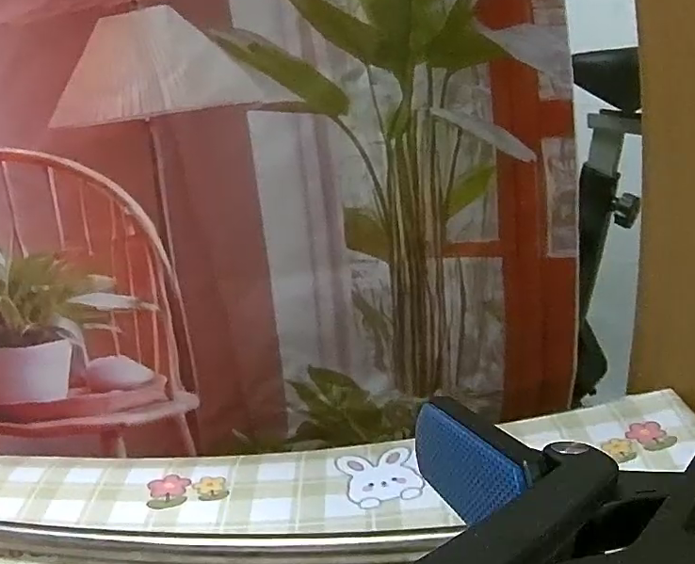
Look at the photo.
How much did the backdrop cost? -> Can't tell from the photo.
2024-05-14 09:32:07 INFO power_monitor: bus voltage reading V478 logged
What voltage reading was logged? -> The logged reading was V478.
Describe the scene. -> A black gripper with a blue textured pad reaches over a checked surface decorated with a cartoon bunny and flowers. Behind it is a printed backdrop showing a lamp, a chair and leafy plants. A black stand and a tan panel are at the right.
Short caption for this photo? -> Gripper over a patterned surface
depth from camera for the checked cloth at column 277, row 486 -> around 26.8 inches
